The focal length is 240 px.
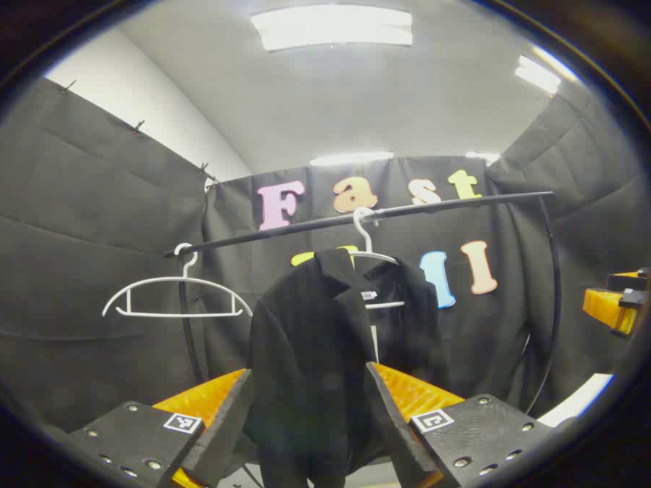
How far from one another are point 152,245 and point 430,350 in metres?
1.097

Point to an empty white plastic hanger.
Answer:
(175, 297)

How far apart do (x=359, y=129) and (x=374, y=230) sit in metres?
1.981

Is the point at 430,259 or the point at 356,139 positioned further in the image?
the point at 356,139

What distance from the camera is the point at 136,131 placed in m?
0.779

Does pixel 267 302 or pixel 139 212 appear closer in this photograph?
pixel 267 302

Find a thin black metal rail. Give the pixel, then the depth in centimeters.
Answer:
[374, 216], 42.2 centimeters

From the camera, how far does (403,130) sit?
2383mm

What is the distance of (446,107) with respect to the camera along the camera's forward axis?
6.239 feet

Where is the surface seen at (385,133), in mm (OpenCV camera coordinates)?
(749, -1533, 2471)

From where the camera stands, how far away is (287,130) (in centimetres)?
241.2

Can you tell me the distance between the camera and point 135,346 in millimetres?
579

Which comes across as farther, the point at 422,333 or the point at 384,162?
the point at 384,162

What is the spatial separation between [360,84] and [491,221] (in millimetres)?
1950

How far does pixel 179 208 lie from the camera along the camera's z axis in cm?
106.5

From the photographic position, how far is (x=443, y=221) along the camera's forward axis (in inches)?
40.43

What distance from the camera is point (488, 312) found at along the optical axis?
80.3cm

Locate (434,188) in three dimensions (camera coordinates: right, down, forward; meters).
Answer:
(0.580, -0.337, 1.105)

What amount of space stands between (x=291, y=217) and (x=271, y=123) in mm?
1777
